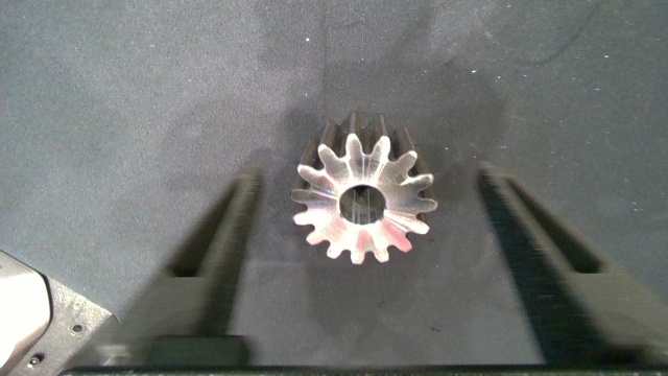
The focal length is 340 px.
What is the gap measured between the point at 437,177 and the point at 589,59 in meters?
0.066

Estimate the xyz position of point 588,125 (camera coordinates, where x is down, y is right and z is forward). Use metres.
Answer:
(-0.024, 0.096, 0.129)

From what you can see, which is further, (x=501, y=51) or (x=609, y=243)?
(x=609, y=243)

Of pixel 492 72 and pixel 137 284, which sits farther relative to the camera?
pixel 137 284

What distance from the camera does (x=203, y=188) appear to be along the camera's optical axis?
0.496 feet

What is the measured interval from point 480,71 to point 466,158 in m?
0.034

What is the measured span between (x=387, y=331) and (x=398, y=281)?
0.036m

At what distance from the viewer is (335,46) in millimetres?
122

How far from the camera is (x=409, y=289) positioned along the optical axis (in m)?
0.170

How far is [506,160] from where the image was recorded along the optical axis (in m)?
0.137

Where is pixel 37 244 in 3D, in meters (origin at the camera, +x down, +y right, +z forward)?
(0.029, -0.153, 0.171)

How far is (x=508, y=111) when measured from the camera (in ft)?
0.420

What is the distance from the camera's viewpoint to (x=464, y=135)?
5.24 inches

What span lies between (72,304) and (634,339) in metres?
0.332

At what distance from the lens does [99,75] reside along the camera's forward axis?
0.132 metres

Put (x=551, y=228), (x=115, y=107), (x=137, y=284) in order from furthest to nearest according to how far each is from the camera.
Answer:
1. (x=137, y=284)
2. (x=115, y=107)
3. (x=551, y=228)

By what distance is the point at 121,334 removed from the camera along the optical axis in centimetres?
6.4

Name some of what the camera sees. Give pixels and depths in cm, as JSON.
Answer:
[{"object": "larger gear", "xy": [363, 202], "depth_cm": 11.9}]
